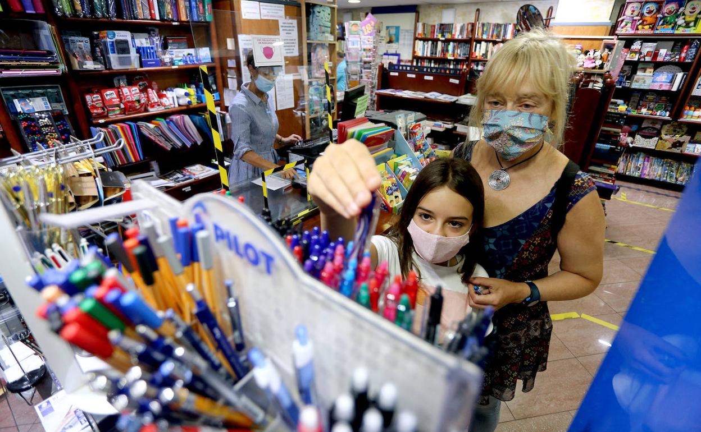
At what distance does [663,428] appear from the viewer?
856mm

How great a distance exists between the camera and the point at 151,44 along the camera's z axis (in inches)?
131

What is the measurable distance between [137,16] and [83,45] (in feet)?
1.73

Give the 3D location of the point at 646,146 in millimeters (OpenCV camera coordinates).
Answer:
(4600, -1079, 5332)

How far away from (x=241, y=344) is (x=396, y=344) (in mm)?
294

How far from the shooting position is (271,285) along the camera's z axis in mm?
476

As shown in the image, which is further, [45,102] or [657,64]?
[657,64]

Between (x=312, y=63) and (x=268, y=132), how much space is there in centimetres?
163

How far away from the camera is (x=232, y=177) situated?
2.89 meters

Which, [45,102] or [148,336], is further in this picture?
[45,102]

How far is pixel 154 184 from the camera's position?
11.0 feet

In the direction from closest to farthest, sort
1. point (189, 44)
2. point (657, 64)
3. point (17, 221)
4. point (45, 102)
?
point (17, 221), point (45, 102), point (189, 44), point (657, 64)

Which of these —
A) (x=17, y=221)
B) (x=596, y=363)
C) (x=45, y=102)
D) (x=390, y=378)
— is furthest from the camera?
(x=45, y=102)

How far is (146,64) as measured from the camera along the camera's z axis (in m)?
3.29

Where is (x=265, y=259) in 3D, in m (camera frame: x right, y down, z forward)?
(-0.11, 0.06, 0.46)

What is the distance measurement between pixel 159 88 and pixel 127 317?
159 inches

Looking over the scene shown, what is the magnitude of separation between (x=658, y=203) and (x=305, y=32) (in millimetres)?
5249

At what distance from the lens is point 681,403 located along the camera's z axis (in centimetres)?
81

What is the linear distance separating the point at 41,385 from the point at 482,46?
29.1ft

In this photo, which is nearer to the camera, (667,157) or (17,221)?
(17,221)

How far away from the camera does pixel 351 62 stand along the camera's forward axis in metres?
6.62

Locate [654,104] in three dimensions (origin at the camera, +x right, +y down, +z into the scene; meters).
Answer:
(4.60, -1.70, 5.20)

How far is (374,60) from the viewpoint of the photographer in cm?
713
